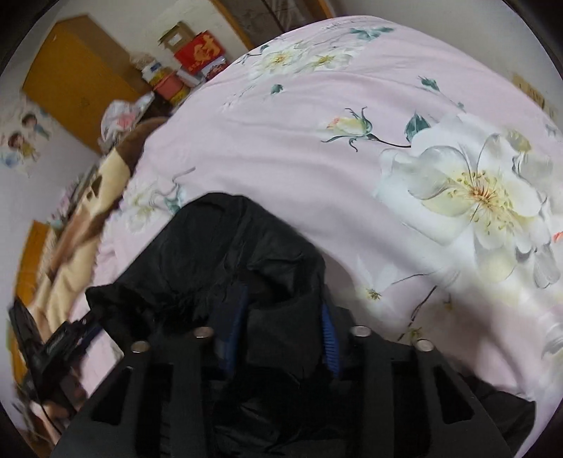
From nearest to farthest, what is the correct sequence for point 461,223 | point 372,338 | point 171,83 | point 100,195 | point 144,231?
point 372,338 < point 461,223 < point 144,231 < point 100,195 < point 171,83

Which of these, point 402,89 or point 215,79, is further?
point 215,79

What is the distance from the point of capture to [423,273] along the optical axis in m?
0.135

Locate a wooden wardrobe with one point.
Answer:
[77, 77]

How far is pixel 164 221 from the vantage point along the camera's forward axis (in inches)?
12.86

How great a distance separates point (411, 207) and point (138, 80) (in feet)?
7.138

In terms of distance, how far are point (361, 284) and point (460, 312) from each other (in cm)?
8.5

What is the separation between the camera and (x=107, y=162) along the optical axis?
1.754ft

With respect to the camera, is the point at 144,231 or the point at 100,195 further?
the point at 100,195

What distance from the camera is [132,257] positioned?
33.3 centimetres

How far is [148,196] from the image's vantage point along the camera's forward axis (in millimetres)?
421

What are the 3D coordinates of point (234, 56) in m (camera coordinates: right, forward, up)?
(-0.461, 1.507, 1.696)

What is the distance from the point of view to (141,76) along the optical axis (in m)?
1.244

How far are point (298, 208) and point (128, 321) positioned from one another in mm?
235

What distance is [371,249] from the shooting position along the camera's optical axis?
0.163m

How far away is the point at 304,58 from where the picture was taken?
13.98 inches

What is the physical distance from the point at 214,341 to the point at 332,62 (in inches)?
16.90

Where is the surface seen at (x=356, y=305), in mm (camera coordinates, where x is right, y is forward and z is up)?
(58, 156, -55)
